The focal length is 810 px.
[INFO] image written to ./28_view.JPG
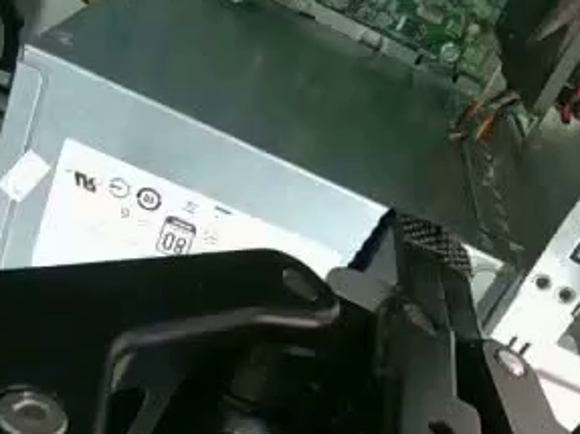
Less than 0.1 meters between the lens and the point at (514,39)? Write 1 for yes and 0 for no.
0
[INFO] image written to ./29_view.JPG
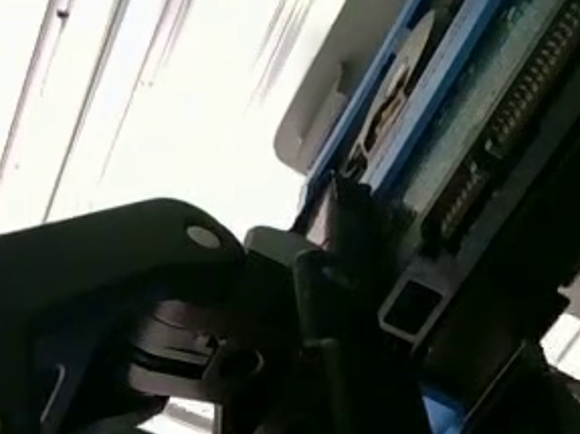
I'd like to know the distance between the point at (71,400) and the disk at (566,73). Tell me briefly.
roughly 0.075 meters
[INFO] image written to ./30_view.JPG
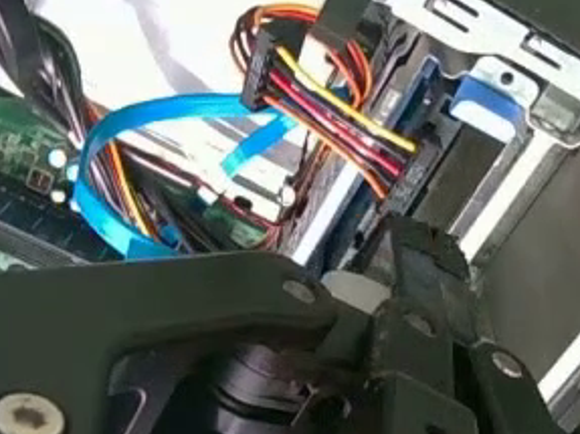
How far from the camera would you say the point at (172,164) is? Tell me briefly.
That's 0.331 meters.
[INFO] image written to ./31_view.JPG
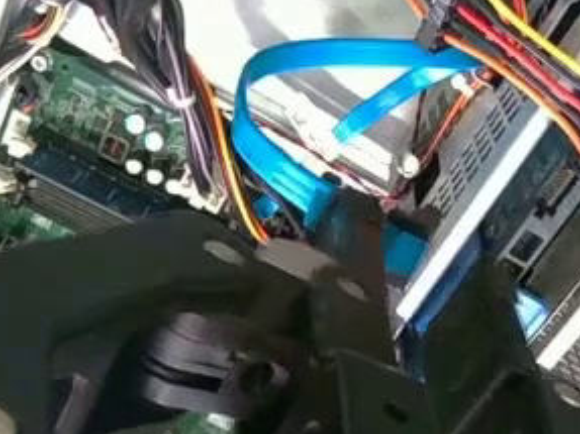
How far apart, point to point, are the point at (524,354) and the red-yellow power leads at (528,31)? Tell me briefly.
Best guess: 0.082 meters.
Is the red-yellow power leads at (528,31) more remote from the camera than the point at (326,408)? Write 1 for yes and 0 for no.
1
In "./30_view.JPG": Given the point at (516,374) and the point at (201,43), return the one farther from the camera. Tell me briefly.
The point at (201,43) is the farther one.
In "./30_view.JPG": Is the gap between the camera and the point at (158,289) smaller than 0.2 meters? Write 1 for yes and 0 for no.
1
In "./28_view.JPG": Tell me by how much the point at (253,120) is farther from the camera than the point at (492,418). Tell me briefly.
0.117 meters.
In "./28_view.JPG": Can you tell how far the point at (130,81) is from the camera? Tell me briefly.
Estimated at 0.213 meters.
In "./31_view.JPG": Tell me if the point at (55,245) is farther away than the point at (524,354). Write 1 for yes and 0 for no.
0
